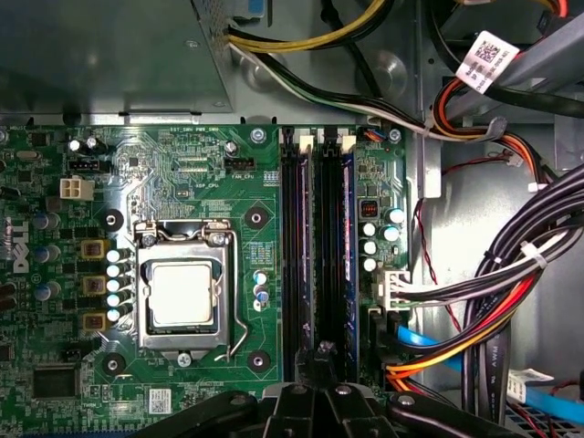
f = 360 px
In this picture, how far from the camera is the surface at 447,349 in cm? 14.5 centimetres
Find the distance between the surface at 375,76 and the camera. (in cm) 20.4 centimetres
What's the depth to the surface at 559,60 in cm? 10.7 centimetres
